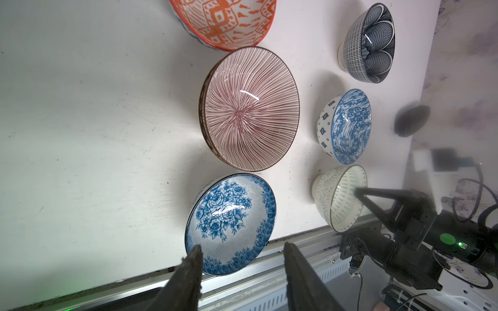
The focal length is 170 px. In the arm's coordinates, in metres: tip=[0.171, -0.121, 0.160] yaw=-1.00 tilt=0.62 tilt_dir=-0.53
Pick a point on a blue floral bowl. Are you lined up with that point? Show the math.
Blue floral bowl: at (230, 224)
Going straight down, the gripper lands at: (181, 174)
Offset right in the picture ≈ 0.059 m
Offset up in the picture ≈ -0.076 m
Picture right, in the arm's axes = (cos(yaw), sin(yaw)) = (cos(-1.00), sin(-1.00)) = (0.540, -0.841)
Picture up, in the arm's axes = (-sin(yaw), cos(yaw)) = (0.841, 0.540)
Move = offset right × picture right + offset up × picture up = 0.059 × (0.540, -0.841) + (-0.076) × (0.841, 0.540) = (-0.032, -0.091) m
Goal = tip + move = (0.171, -0.121) + (-0.032, -0.091) = (0.139, -0.212) m
Distance to move = √((-0.032)² + (-0.091)²) = 0.096 m
Lined up (within 0.02 m)? 0.096 ≥ 0.02, so no
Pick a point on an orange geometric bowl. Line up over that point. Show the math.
Orange geometric bowl: at (229, 25)
Going straight down, the gripper lands at: (181, 174)
Offset right in the picture ≈ 0.063 m
Offset up in the picture ≈ 0.166 m
Picture right, in the arm's axes = (cos(yaw), sin(yaw)) = (cos(-1.00), sin(-1.00)) = (0.540, -0.841)
Picture up, in the arm's axes = (-sin(yaw), cos(yaw)) = (0.841, 0.540)
Move = offset right × picture right + offset up × picture up = 0.063 × (0.540, -0.841) + 0.166 × (0.841, 0.540) = (0.174, 0.037) m
Goal = tip + move = (0.171, -0.121) + (0.174, 0.037) = (0.345, -0.084) m
Distance to move = √(0.174² + 0.037²) = 0.178 m
Lined up before moving (within 0.02 m)? 0.178 ≥ 0.02, so no
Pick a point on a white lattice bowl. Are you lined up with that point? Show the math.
White lattice bowl: at (339, 207)
Going straight down, the gripper lands at: (181, 174)
Offset right in the picture ≈ 0.289 m
Offset up in the picture ≈ -0.103 m
Picture right, in the arm's axes = (cos(yaw), sin(yaw)) = (cos(-1.00), sin(-1.00)) = (0.540, -0.841)
Picture up, in the arm's axes = (-sin(yaw), cos(yaw)) = (0.841, 0.540)
Move = offset right × picture right + offset up × picture up = 0.289 × (0.540, -0.841) + (-0.103) × (0.841, 0.540) = (0.069, -0.299) m
Goal = tip + move = (0.171, -0.121) + (0.069, -0.299) = (0.240, -0.420) m
Distance to move = √(0.069² + (-0.299)²) = 0.307 m
Lined up (within 0.02 m)? 0.307 ≥ 0.02, so no
